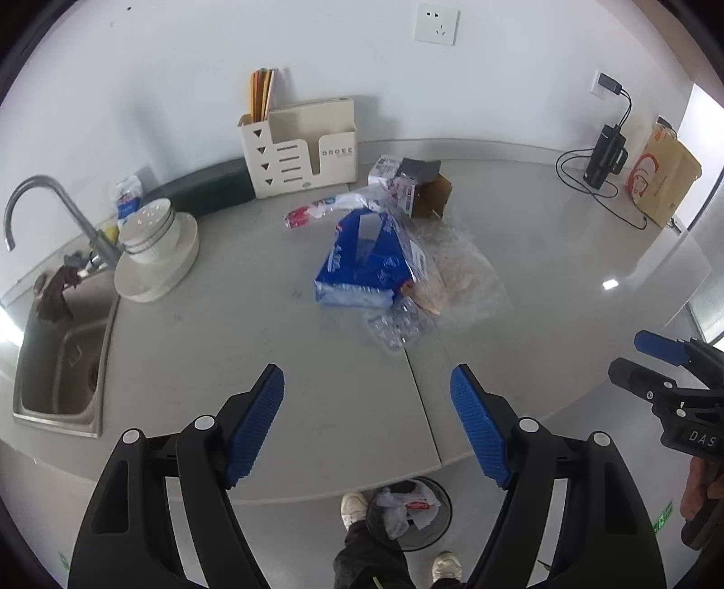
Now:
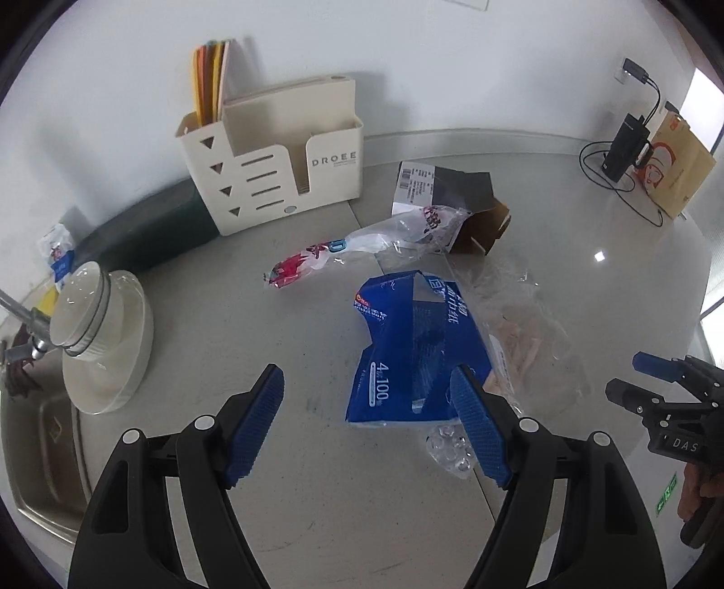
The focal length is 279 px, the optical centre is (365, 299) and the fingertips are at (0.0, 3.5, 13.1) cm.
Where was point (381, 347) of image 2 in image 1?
[339, 239]
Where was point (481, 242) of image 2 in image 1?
[436, 211]
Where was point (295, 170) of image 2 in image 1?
[311, 157]
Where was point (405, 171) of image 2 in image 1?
[381, 160]
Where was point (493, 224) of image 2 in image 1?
[441, 195]
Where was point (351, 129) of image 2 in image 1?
[349, 132]
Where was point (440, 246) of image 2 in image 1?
[403, 209]
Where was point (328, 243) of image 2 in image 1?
[325, 199]
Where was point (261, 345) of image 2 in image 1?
[272, 260]
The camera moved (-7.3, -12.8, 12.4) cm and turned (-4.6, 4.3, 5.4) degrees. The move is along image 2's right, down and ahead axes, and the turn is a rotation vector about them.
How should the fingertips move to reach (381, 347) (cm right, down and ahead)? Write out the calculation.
In image 1: (339, 239)
Lens distortion: small
Without the rotation = (339, 239) rotated by (4.6, -4.3, -5.4) degrees = (310, 218)
Parallax in y = 218 - 347 = -129 px
Pixels from centre = 218 - 299 = -81 px
Depth = (focal length * move down - pixels from centre * move ahead) / parallax = (279 * (-12.8) - (-81) * 12.4) / (-129) = (-3571.2 - (-1004.4)) / (-129) = -2566.8 / (-129) = 19.9 cm
Right of the camera = (x - centre x) * depth / focal length = (381 - 365) * 19.9 / 279 = 1.1 cm
Down from the camera = (y - centre y) * depth / focal length = (347 - 299) * 19.9 / 279 = 3.4 cm
Offset = (right, down, depth) - fingertips = (1.1, 3.4, 19.9) - (0.0, 3.5, 13.1) = (1.1, -0.1, 6.8) cm
Between the fingers? no
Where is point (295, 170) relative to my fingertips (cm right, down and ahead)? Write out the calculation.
In image 1: (311, 157)
Lens distortion: too large to triangulate
Depth ≈ 30.3 cm
Right of the camera ≈ -8.4 cm
Down from the camera ≈ -15.5 cm
Offset = (right, down, depth) - fingertips = (-8.4, -15.5, 30.3) - (0.0, 3.5, 13.1) = (-8.4, -19.0, 17.2) cm
Between the fingers? no
